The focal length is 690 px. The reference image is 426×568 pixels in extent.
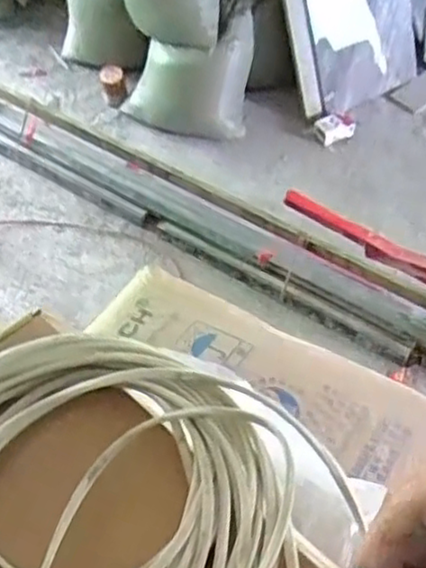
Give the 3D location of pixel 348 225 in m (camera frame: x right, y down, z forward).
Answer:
(0.305, -0.125, 1.589)

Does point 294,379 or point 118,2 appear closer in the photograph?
point 294,379

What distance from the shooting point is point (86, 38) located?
2085 mm

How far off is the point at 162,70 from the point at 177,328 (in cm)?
102.1

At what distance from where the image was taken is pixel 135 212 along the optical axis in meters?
1.88

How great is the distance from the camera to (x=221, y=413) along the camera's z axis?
484 mm

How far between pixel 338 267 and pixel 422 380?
34.1 cm

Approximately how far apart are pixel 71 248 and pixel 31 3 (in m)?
1.04

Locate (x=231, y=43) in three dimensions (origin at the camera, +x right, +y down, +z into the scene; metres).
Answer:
(0.051, -0.611, 1.939)

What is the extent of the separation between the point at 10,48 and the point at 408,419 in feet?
6.19

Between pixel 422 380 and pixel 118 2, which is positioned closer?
pixel 422 380

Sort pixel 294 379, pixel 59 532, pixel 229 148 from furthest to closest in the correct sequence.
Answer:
pixel 229 148
pixel 294 379
pixel 59 532

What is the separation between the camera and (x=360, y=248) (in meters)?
1.60

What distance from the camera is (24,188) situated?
196.3 cm

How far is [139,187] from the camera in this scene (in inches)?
76.09

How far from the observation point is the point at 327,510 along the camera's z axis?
0.57 metres

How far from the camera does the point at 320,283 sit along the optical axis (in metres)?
1.75

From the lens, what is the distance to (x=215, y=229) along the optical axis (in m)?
1.82

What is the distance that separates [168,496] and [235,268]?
1258mm

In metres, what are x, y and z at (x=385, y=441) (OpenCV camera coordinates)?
(0.256, 0.233, 0.991)

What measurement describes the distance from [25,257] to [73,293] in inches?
6.76

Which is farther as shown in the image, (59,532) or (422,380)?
(422,380)

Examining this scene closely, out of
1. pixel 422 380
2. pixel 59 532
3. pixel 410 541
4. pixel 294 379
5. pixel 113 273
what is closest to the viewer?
pixel 410 541
